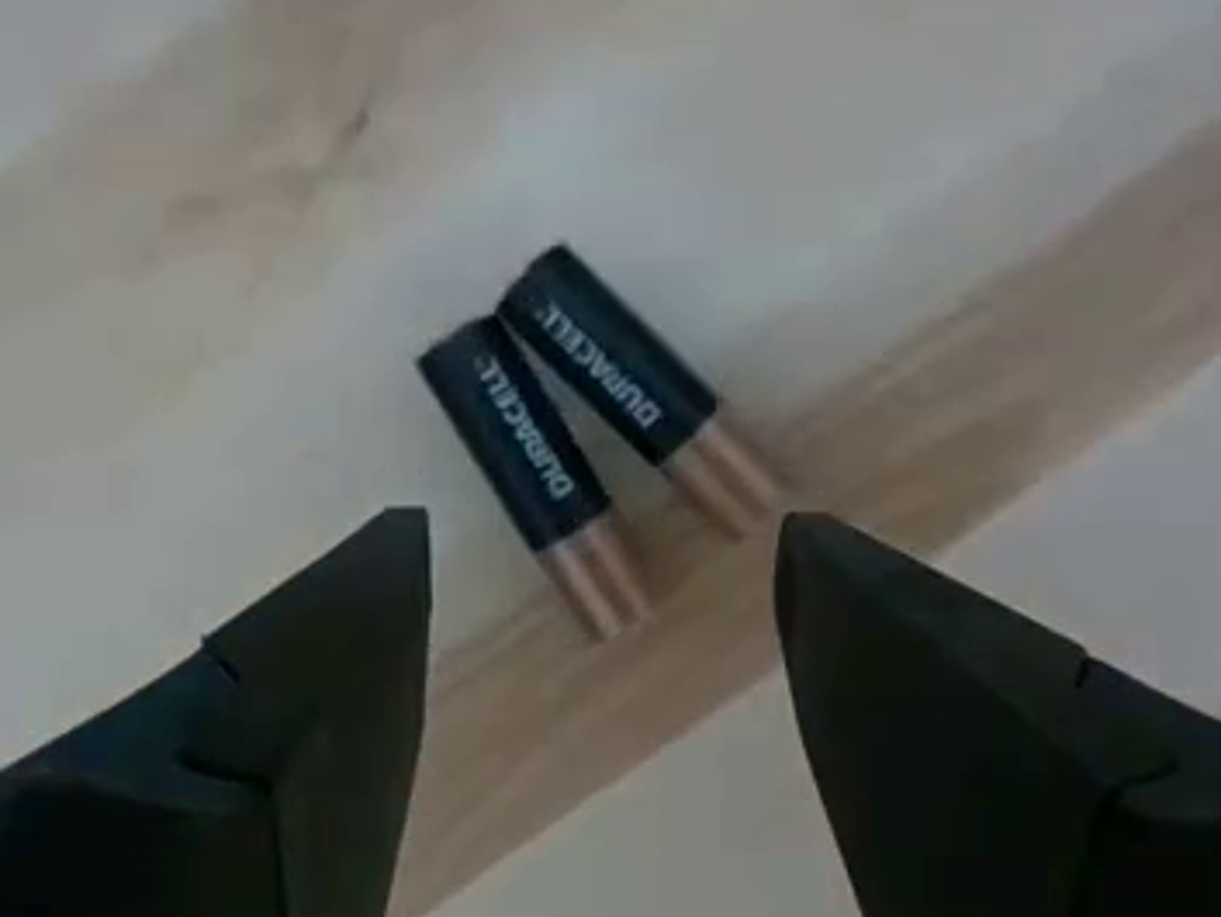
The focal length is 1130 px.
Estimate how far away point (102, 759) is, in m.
0.06
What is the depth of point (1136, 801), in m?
0.06
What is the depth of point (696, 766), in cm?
17.1
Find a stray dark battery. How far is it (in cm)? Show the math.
Pixel: (506, 420)
Edges: (453, 337), (632, 621)
Size in pixels = sqrt((632 - 453)^2 + (621 - 337)^2) = 336 px
Real size: about 4.8 cm
Depth = focal length * real size / size in pixels = 1130 * 4.8 / 336 = 16.1 cm
